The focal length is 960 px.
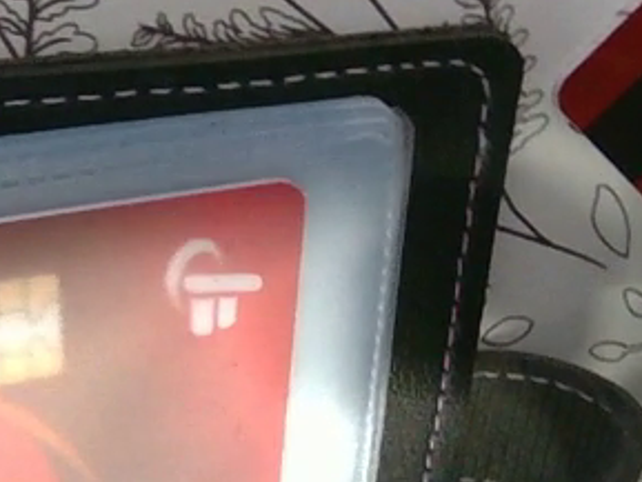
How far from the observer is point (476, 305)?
10.7 cm

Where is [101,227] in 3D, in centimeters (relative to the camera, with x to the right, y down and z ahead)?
(-1.8, -0.1, 7.7)

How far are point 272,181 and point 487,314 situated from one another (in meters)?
0.042

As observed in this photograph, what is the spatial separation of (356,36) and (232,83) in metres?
0.013

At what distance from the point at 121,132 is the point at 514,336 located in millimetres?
59

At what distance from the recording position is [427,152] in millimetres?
93

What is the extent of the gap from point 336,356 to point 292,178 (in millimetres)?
21

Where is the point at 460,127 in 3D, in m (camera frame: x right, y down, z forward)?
(0.013, -0.011, 0.094)

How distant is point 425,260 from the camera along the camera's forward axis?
99mm

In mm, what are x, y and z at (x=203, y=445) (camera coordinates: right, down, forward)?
(-12, 19, 93)

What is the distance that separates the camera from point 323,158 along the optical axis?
84 millimetres

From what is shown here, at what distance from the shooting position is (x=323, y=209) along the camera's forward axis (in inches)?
3.39

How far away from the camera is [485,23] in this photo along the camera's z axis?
9.4 cm

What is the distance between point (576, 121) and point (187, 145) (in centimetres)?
4.4

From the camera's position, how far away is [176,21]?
0.272 ft

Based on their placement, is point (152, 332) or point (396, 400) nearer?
point (152, 332)

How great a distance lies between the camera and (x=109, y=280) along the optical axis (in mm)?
80

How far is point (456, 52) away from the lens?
92 mm
